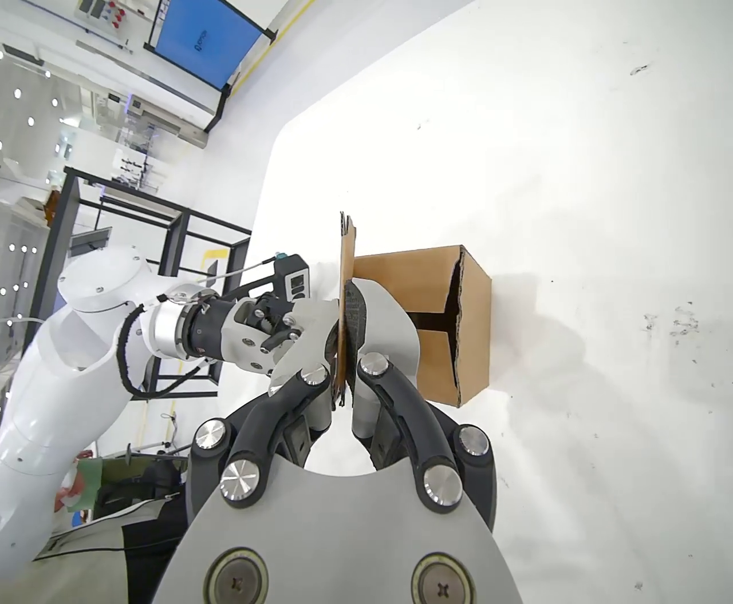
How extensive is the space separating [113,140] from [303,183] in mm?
4728

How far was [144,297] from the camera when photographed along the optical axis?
250 millimetres

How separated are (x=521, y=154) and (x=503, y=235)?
67 mm

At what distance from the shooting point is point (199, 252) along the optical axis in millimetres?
2793

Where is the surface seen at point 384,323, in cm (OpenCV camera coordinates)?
(1.0, 1.1, 10.0)

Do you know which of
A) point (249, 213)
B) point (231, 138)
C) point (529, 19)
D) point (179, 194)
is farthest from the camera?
point (179, 194)

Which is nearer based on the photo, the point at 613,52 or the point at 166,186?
the point at 613,52

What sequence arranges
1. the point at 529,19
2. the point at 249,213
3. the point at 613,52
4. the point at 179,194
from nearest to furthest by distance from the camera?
1. the point at 613,52
2. the point at 529,19
3. the point at 249,213
4. the point at 179,194

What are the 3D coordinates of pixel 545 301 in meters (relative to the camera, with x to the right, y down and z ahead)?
(0.127, 0.005, 0.180)

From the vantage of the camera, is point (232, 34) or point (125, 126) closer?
point (232, 34)

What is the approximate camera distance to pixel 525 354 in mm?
182

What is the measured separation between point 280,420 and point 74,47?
4.39m

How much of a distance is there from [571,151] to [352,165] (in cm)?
24.8

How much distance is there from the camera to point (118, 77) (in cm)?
280.6

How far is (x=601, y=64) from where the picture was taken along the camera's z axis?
0.17 m

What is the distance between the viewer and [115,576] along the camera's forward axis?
467mm

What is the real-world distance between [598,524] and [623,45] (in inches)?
12.22

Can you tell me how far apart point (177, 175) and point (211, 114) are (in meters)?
1.02

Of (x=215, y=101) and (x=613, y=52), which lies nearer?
(x=613, y=52)

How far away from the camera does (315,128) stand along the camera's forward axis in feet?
1.49

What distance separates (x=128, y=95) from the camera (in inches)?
120.21

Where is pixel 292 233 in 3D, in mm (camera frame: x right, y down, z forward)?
(-102, -96, 439)

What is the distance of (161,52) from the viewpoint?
2848 mm
